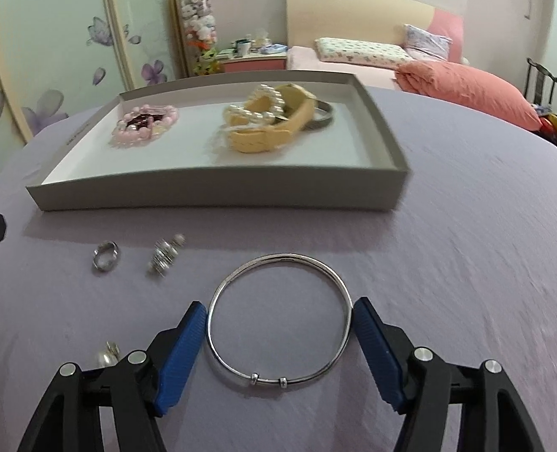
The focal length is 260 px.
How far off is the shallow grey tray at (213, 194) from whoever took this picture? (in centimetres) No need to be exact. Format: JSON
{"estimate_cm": 16}
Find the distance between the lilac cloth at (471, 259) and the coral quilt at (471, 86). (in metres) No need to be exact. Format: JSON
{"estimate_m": 1.13}
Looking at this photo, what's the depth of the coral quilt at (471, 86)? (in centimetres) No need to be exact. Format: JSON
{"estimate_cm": 77}
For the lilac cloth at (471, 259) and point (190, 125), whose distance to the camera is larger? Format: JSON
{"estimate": "point (190, 125)"}
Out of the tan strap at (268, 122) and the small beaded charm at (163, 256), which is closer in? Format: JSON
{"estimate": "small beaded charm"}
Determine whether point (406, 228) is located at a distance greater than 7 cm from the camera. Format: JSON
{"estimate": true}
